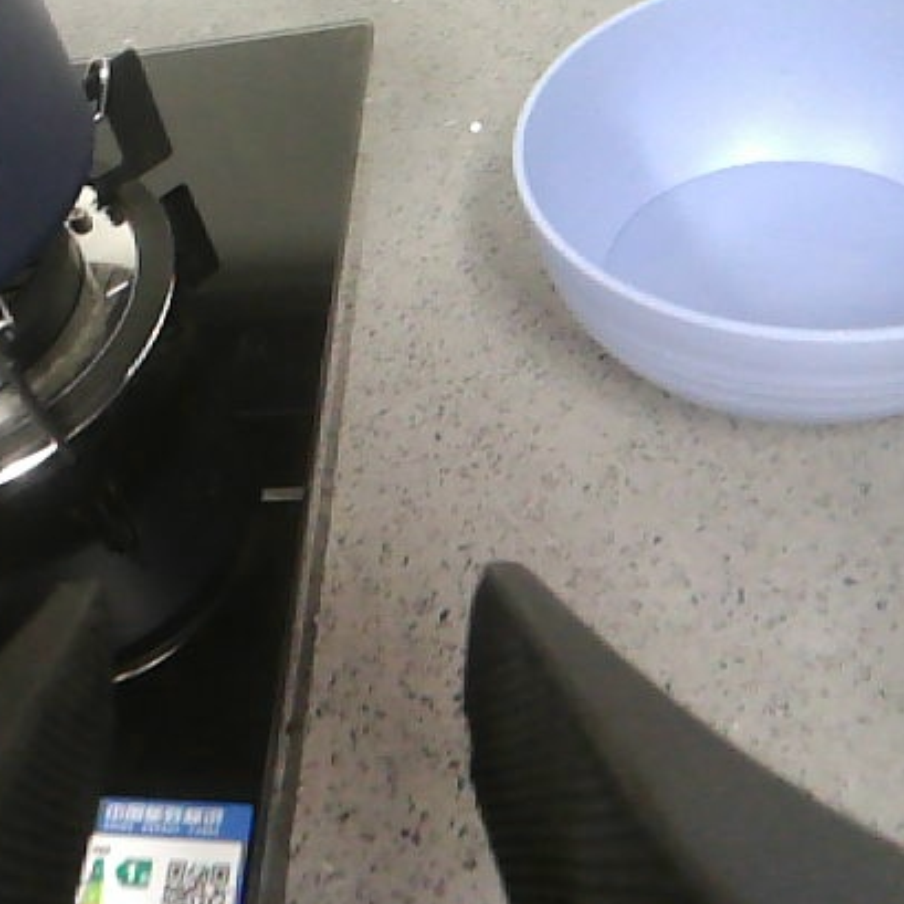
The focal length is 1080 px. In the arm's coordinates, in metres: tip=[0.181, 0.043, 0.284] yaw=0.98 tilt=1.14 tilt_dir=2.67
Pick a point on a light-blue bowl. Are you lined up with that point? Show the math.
Light-blue bowl: pixel (754, 160)
Where the gripper would land if lowered straight down: below the image
Gap right in the image ≈ 0.123 m
Gap up in the image ≈ 0.232 m
Image right, in the arm's axes = (cos(yaw), sin(yaw)) = (cos(0.98), sin(0.98)) = (0.557, 0.830)
Image up, in the arm's axes = (-sin(yaw), cos(yaw)) = (-0.830, 0.557)
Move = gap right × image right + gap up × image up = 0.123 × (0.557, 0.830) + 0.232 × (-0.830, 0.557) = (-0.124, 0.231) m
New position = tip + move = (0.181, 0.043) + (-0.124, 0.231) = (0.057, 0.274) m
Length of the move = √((-0.124)² + 0.231²) = 0.262 m
Lined up (within 0.02 m)? 0.262 ≥ 0.02, so no
